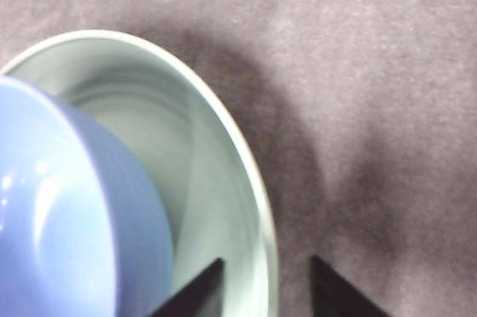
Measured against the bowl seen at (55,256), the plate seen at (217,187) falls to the right in the image.
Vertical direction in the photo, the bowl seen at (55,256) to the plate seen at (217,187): up.
